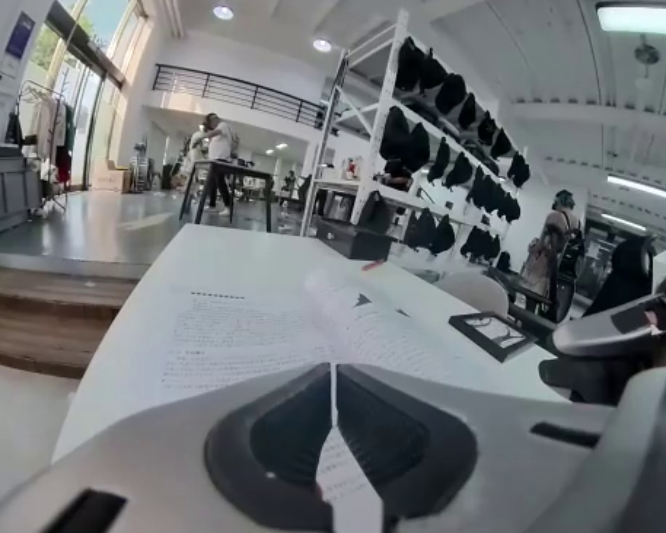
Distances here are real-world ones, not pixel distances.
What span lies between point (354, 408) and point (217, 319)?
17.6cm

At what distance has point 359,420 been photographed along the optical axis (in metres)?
0.084

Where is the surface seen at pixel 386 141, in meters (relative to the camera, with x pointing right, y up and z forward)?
(0.245, 0.562, 0.894)

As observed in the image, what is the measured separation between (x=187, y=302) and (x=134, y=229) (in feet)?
7.296

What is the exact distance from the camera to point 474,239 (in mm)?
1606

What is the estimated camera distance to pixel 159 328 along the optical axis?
170 millimetres

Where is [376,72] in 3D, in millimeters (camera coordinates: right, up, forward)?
(292, 1279, 1137)

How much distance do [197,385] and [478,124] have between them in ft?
6.267

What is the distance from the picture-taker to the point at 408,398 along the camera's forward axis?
6.9 cm

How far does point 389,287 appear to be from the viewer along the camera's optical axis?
0.446m

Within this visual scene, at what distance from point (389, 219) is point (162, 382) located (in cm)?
102.6

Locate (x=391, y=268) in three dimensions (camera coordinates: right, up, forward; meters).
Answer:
(0.162, -0.007, 0.599)

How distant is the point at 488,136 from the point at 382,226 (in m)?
1.168

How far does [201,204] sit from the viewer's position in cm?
147.3

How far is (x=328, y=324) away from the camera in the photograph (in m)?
0.248

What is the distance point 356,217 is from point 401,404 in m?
0.967

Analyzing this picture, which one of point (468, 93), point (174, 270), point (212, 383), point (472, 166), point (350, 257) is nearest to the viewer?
point (212, 383)

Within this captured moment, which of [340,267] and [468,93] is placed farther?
[468,93]

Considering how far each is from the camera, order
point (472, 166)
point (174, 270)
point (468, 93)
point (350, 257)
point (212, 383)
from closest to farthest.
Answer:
point (212, 383) → point (174, 270) → point (350, 257) → point (468, 93) → point (472, 166)

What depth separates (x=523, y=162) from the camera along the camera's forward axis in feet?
4.935

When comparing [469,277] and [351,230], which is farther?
[469,277]

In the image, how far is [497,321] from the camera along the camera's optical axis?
0.362 meters
